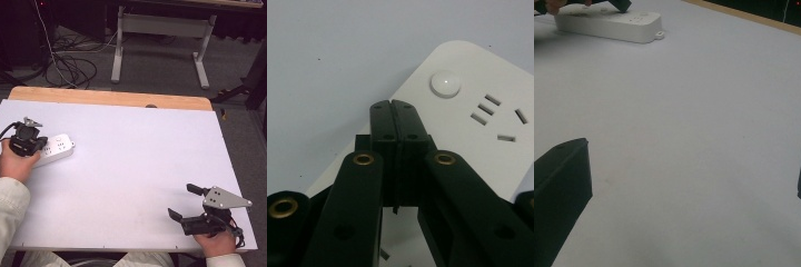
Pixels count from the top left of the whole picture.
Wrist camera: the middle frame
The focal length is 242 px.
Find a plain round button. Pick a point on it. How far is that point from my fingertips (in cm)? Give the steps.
Where the fingertips would meet: at (384, 122), depth ≈ 10.8 cm
Plain round button: at (445, 83), depth ≈ 12.0 cm
Ahead = object depth − fingertip depth = 12.0 − 10.8 = 1.2 cm
Right of the fingertips ≈ 3.1 cm
Down from the fingertips ≈ -2.0 cm
Straight-line distance = √(ahead² + right² + down²) = √(1.2² + 3.1² + (-2.0)²) = 3.9 cm
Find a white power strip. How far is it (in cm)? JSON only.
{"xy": [472, 134], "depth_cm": 11.0}
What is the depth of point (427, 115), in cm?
11.5
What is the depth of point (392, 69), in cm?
16.2
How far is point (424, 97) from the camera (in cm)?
11.9
